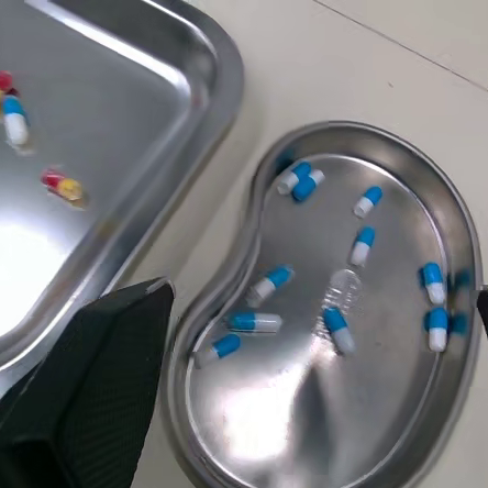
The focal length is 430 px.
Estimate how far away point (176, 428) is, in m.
0.154
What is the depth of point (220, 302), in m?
0.179
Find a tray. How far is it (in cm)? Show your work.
Position in the image: (295, 433)
Edges: (217, 276), (463, 400)
Size in the image = √((463 − 217)² + (400 − 276)²) = 275 px
Real size ≈ 12.0 cm
Distance = focal length × real size ÷ size in the image = 430 × 12.0 ÷ 275 = 18.8 cm
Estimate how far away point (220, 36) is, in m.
0.221
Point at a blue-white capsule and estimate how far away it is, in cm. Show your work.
Position in the image: (365, 236)
Edges: (355, 265), (370, 227)
Size in the image = √((370 − 355)² + (265 − 227)²) = 41 px
Real size ≈ 2.2 cm
Distance = focal length × real size ÷ size in the image = 430 × 2.2 ÷ 41 = 23.1 cm
